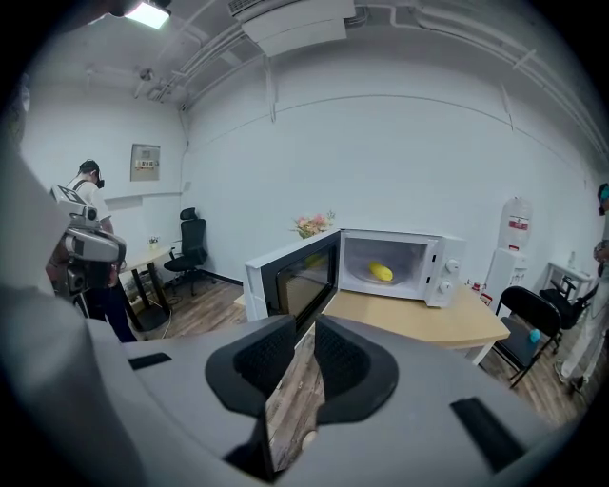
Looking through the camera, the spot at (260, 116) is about four feet away.
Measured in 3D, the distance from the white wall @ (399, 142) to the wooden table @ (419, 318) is four feet.
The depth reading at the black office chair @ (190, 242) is six feet.
